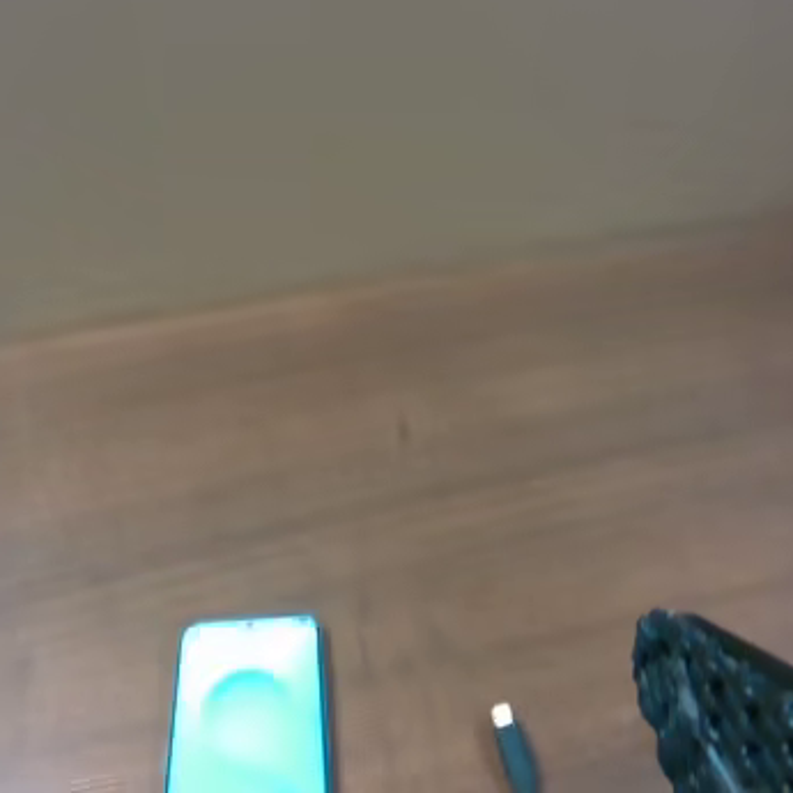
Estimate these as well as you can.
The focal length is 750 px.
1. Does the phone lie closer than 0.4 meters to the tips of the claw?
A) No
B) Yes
B
